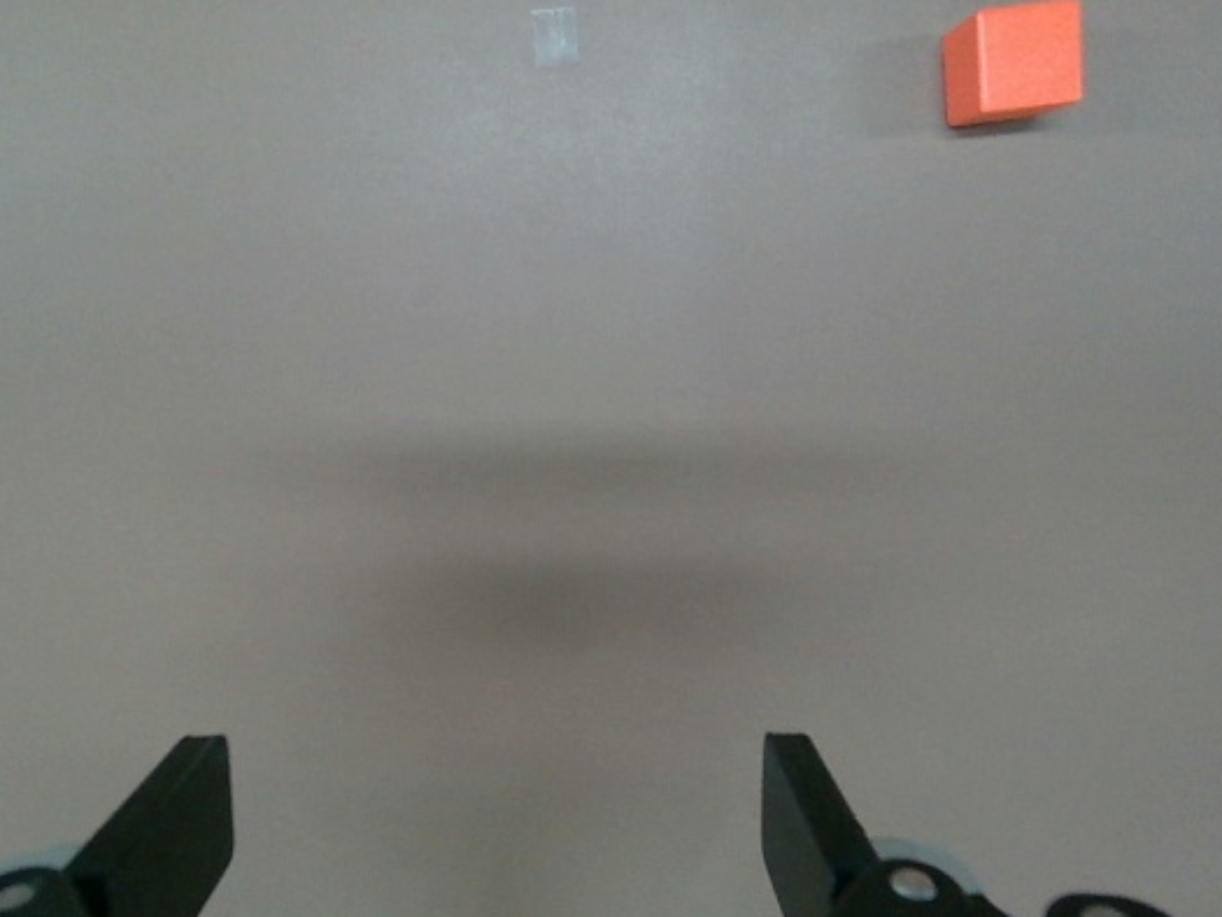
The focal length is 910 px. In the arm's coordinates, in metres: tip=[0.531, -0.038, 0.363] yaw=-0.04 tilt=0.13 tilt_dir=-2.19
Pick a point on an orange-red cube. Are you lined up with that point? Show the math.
Orange-red cube: pixel (1011, 61)
Spot straight below the gripper: (585, 391)
Gap right in the picture ≈ 0.217 m
Gap up in the picture ≈ 0.172 m
Picture right, in the arm's axes = (cos(yaw), sin(yaw)) = (cos(-0.04), sin(-0.04)) = (0.999, -0.040)
Picture up, in the arm's axes = (-sin(yaw), cos(yaw)) = (0.040, 0.999)
Move = gap right · picture right + gap up · picture up = 0.217 · (0.999, -0.040) + 0.172 · (0.040, 0.999) = (0.224, 0.163) m
New position = tip + move = (0.531, -0.038) + (0.224, 0.163) = (0.755, 0.125) m
Length of the move = √(0.224² + 0.163²) = 0.277 m
Lined up (within 0.02 m)? 0.277 ≥ 0.02, so no
